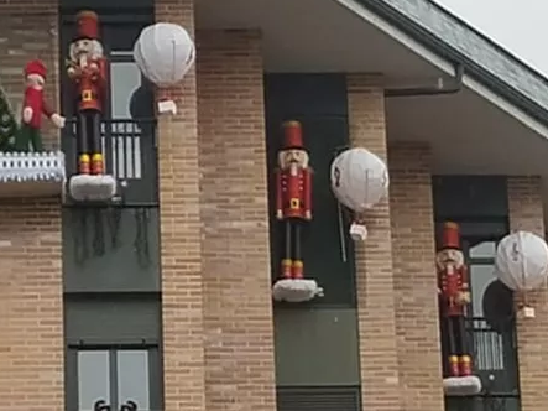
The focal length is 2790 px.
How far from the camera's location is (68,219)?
26.5 metres

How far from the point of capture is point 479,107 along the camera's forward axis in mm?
29672

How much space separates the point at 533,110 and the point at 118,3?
5.18 meters

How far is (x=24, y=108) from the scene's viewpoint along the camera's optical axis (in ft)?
86.1

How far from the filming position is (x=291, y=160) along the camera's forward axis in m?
28.3

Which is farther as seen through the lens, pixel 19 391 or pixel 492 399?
pixel 492 399

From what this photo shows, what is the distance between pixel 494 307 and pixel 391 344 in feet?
10.2

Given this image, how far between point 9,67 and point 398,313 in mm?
5506

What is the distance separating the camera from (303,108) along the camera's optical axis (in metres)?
29.2

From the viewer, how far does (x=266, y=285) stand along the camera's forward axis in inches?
1088

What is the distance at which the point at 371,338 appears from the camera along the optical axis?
92.3 ft

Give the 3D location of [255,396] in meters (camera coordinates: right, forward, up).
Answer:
(-0.18, 27.26, -1.86)

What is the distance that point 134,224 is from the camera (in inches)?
1046

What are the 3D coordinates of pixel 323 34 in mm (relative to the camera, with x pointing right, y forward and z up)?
(504, 28398, 1743)

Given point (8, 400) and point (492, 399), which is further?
point (492, 399)

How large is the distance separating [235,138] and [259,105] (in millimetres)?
447

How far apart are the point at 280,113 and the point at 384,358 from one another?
2985 mm

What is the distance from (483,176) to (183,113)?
554 centimetres

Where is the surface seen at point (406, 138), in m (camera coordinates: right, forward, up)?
(1.45, 30.62, 0.74)

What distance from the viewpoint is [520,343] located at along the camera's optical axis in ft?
100
